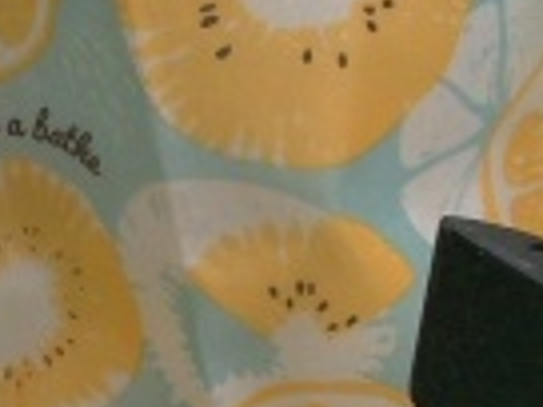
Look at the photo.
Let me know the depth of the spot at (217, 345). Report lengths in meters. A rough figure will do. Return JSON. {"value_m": 0.14}
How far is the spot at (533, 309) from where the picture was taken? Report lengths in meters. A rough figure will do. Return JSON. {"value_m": 0.10}
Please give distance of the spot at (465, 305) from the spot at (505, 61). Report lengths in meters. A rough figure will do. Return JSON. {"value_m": 0.05}
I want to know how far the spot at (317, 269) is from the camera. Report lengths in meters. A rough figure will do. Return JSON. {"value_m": 0.14}
